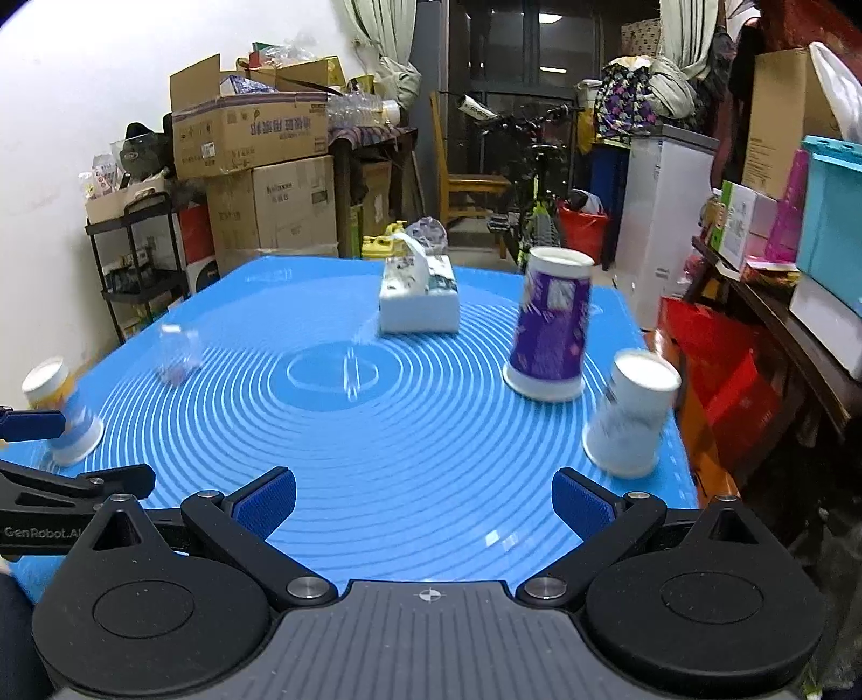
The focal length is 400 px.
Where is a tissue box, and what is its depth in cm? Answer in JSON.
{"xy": [411, 307], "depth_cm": 43.8}
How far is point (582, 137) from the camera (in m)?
2.010
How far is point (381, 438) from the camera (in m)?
0.314
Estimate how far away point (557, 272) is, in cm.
30.4
